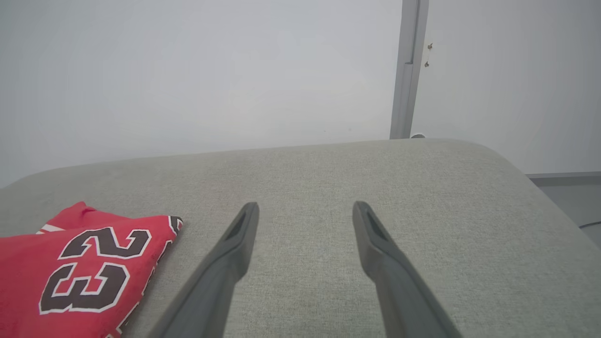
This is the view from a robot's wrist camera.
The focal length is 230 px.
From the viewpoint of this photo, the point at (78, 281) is 19.8 centimeters away.
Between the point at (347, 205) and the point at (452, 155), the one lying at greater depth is the point at (452, 155).
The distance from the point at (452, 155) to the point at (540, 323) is 26.8 centimeters.
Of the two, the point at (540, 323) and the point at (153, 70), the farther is the point at (153, 70).
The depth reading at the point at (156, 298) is 22.5 centimeters.
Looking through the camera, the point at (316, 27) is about 50.1 centimeters away.
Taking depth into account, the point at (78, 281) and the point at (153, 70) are 52.3 centimeters apart.
